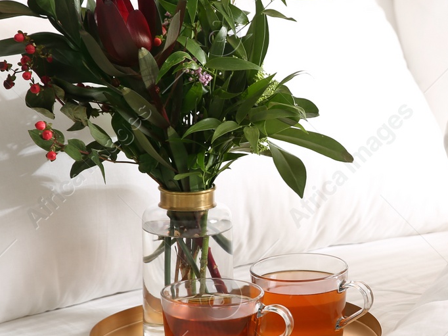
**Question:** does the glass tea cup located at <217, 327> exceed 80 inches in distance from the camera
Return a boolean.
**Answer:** false

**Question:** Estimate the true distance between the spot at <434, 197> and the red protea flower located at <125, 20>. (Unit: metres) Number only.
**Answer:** 0.592

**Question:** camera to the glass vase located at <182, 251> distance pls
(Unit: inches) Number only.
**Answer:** 49.8

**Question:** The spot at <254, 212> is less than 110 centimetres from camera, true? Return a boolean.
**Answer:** false

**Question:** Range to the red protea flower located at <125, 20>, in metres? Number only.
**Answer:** 1.236

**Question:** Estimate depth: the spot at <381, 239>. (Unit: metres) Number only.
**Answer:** 1.705

